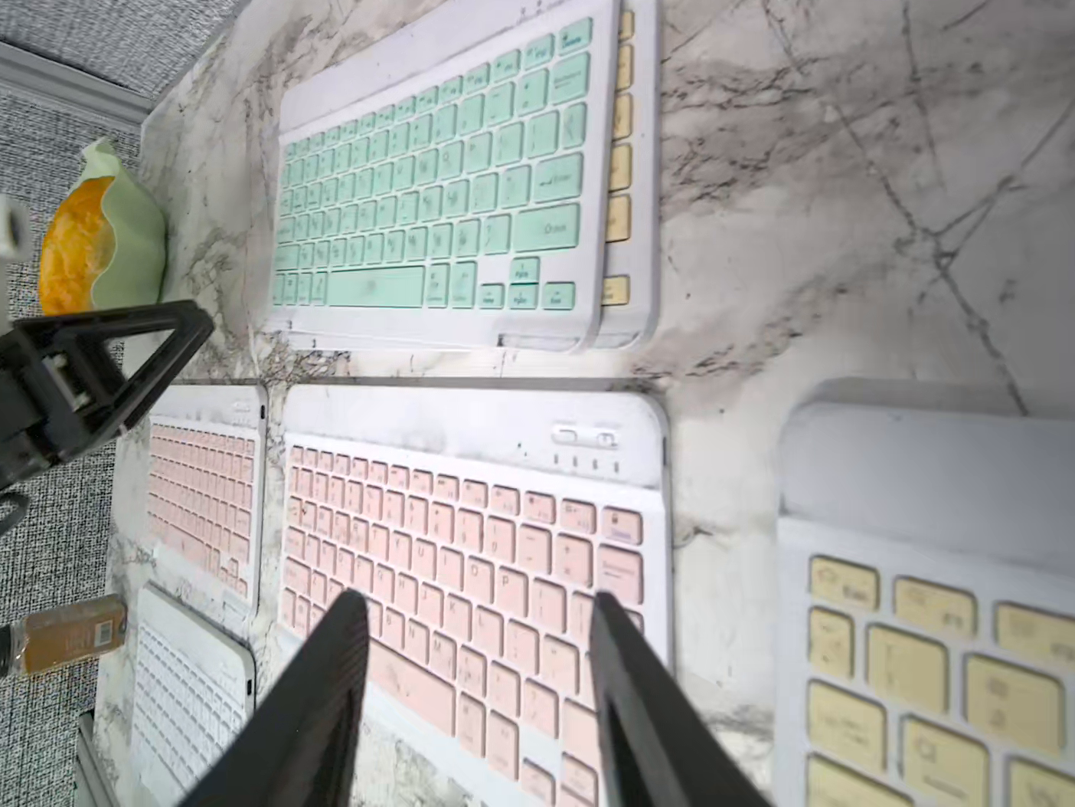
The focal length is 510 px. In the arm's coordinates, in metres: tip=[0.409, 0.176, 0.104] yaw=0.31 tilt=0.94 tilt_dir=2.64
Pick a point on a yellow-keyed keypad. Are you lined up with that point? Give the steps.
Yellow-keyed keypad: pixel (1013, 700)
Going straight down, the gripper lands at: (683, 545)
Offset right in the picture ≈ 0.071 m
Offset up in the picture ≈ -0.018 m
Picture right, in the arm's axes = (cos(yaw), sin(yaw)) = (cos(0.31), sin(0.31)) = (0.952, 0.305)
Picture up, in the arm's axes = (-sin(yaw), cos(yaw)) = (-0.305, 0.952)
Move = offset right * picture right + offset up * picture up = 0.071 * (0.952, 0.305) + (-0.018) * (-0.305, 0.952) = (0.073, 0.005) m
Target = tip + move = (0.409, 0.176) + (0.073, 0.005) = (0.482, 0.181) m
Length of the move = sqrt(0.073^2 + 0.005^2) = 0.073 m
Lined up (within 0.02 m)? 0.073 >= 0.02, so no
